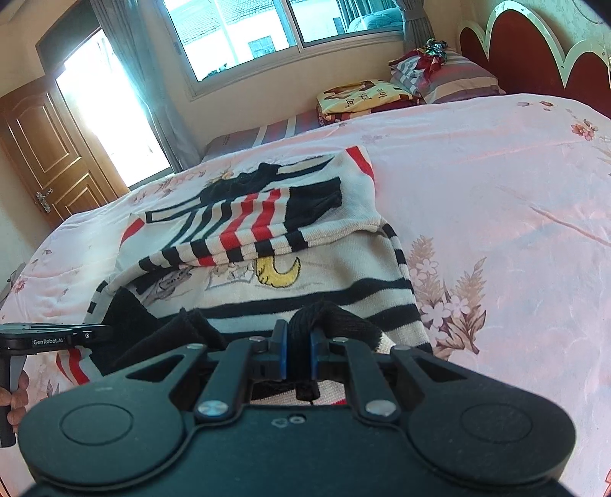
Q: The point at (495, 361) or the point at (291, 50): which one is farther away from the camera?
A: the point at (291, 50)
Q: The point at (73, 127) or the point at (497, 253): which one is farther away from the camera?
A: the point at (73, 127)
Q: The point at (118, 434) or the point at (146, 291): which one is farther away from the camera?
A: the point at (146, 291)
